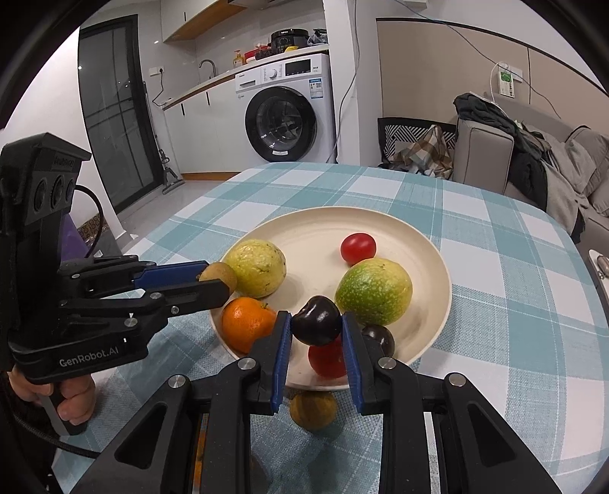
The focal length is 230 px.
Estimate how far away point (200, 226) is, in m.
0.32
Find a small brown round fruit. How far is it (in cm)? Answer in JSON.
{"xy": [223, 271], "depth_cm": 15.1}
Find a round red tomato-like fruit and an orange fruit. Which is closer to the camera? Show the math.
Round red tomato-like fruit: pixel (358, 247), depth ≈ 20.0 cm
Orange fruit: pixel (248, 319), depth ≈ 13.7 cm
Compare the depths: 13.7 < 20.0
Answer: orange fruit
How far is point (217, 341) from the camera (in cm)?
17.0
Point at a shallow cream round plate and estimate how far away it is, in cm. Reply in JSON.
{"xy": [309, 237], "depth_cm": 25.2}
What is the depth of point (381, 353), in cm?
9.1
